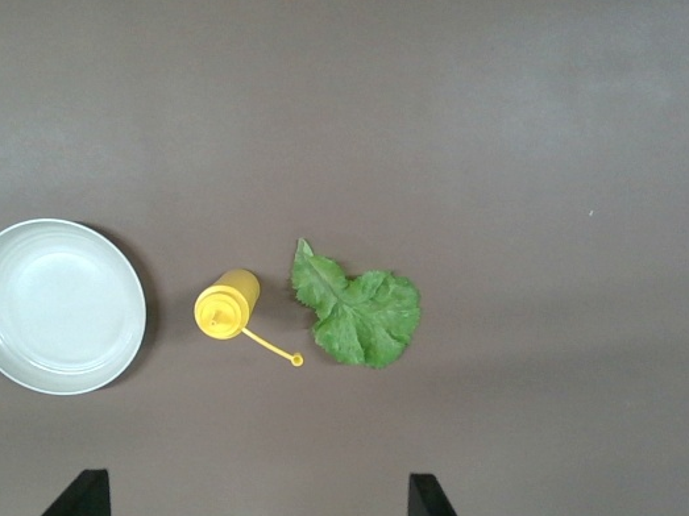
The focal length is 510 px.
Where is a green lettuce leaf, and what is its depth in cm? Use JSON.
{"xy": [368, 313], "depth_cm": 56.4}
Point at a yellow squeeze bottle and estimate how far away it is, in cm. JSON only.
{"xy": [224, 304], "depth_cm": 42.5}
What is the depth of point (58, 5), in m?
0.518
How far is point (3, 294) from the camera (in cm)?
56.8
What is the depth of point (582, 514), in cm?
62.8
